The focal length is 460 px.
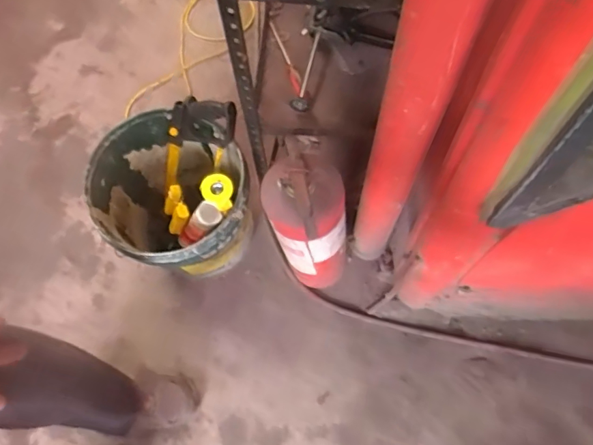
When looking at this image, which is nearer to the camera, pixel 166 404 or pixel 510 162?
pixel 510 162

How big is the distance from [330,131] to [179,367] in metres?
0.64

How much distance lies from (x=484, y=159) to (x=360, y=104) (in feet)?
1.22

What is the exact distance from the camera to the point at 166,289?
1091 mm

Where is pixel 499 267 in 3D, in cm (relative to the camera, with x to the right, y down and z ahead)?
(35.0, 7.9, 79.0)

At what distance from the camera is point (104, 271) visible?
111.0 centimetres

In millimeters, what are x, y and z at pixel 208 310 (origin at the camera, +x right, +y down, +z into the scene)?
(-209, 209, 1084)

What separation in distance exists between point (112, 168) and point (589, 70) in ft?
2.75

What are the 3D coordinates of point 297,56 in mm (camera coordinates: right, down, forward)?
(1, -330, 909)

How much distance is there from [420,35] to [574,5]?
0.15 meters

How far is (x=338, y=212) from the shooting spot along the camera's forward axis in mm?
745

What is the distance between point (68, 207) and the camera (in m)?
1.17

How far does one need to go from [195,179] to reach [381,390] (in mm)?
658

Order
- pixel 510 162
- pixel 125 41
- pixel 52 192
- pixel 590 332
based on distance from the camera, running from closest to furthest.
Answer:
pixel 510 162 → pixel 590 332 → pixel 52 192 → pixel 125 41

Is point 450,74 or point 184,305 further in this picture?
point 184,305

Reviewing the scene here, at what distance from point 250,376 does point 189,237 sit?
35.3 cm

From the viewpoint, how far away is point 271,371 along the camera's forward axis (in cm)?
103.9

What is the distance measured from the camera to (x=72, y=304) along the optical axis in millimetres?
1096

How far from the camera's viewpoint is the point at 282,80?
84.7cm

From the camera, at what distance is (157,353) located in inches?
41.65

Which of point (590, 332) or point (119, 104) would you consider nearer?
point (590, 332)

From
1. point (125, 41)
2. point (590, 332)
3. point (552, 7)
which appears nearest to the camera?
point (552, 7)

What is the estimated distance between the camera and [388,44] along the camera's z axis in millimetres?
830
